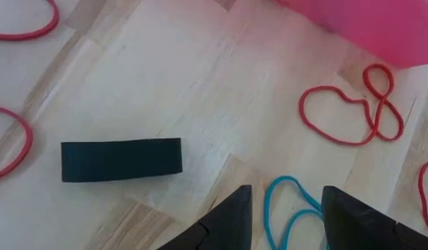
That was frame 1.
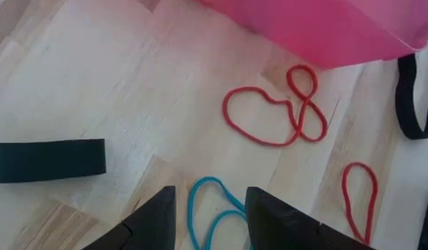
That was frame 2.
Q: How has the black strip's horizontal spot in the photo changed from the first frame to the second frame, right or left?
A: left
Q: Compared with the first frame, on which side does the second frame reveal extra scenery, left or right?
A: right
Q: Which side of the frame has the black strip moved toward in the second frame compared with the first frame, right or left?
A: left
